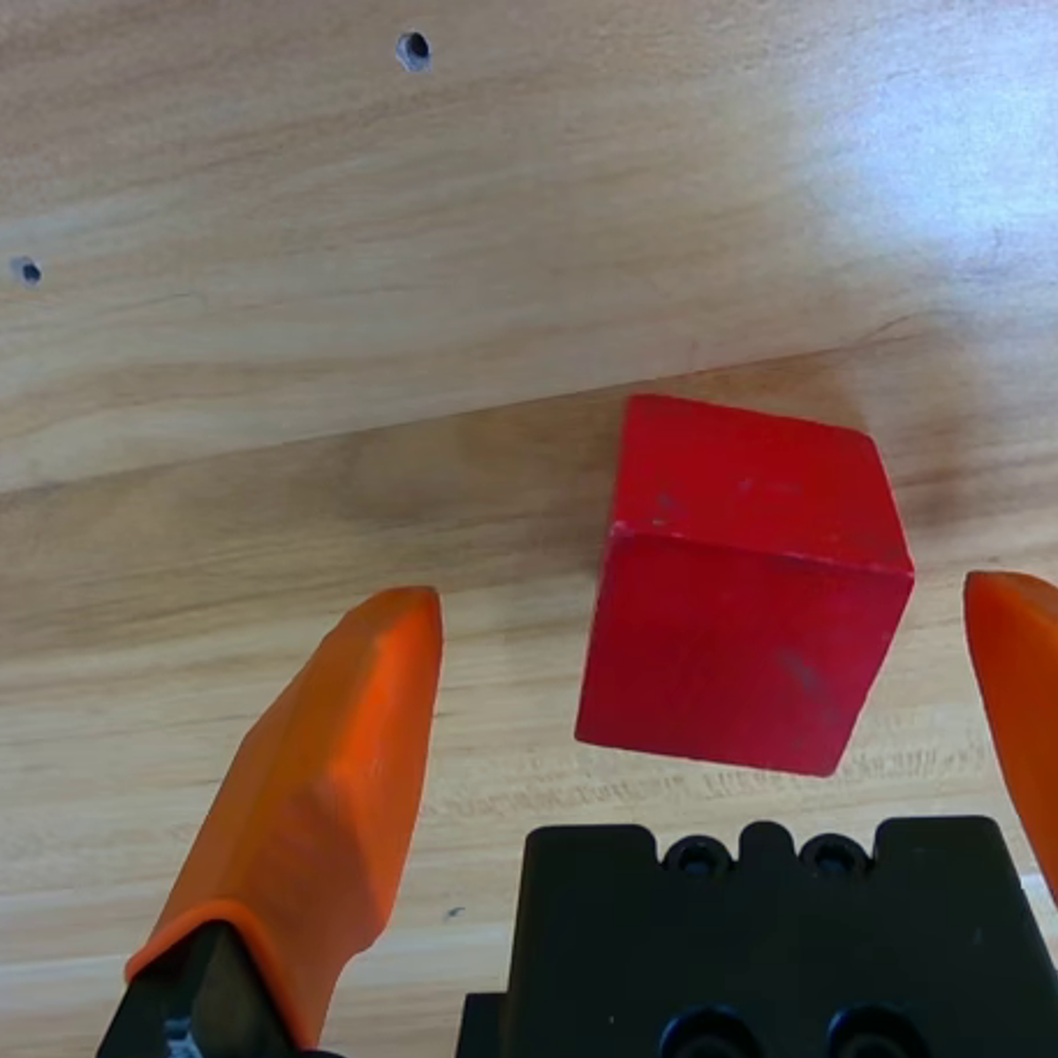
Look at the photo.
the red cube @ [748, 586] span across (mm)	40
